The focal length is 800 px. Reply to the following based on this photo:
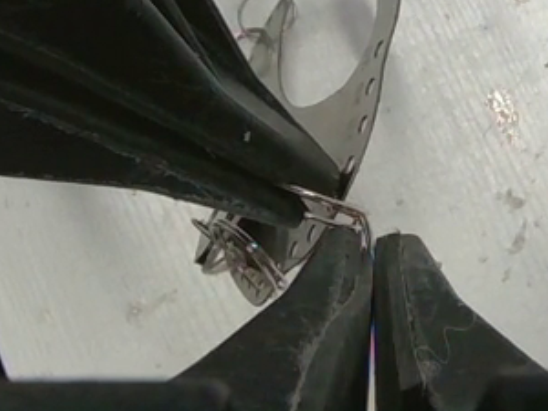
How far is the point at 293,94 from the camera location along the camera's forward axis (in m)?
0.321

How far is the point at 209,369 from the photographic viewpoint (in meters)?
0.085

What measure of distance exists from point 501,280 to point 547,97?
0.074 metres

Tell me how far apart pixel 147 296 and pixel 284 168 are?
7.59 inches

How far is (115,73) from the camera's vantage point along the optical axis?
0.122 meters

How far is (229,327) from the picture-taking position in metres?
0.326

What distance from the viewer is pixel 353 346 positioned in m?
0.095

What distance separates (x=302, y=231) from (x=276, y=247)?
1.4 centimetres

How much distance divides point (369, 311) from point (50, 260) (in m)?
0.256

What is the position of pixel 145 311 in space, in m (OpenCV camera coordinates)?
(-0.050, 0.042, 0.331)

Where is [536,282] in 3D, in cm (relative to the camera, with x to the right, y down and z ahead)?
(10.3, 3.0, 30.2)

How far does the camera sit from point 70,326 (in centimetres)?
33.7

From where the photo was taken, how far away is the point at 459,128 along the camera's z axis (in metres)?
0.308

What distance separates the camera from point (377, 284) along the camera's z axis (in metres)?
0.112

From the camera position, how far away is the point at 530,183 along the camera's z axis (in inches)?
11.91

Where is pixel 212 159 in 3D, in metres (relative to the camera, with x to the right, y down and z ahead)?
(-0.010, -0.008, 0.144)

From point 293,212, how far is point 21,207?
0.692ft

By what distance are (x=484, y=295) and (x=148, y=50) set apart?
218 millimetres
